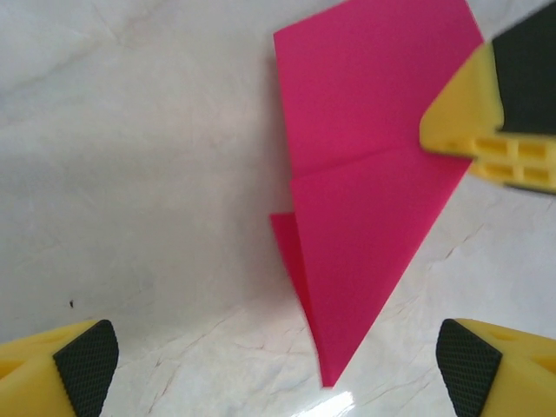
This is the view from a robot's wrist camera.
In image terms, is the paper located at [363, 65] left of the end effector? no
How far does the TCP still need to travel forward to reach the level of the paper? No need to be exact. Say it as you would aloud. twelve centimetres
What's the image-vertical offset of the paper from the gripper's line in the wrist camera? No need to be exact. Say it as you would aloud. six centimetres up
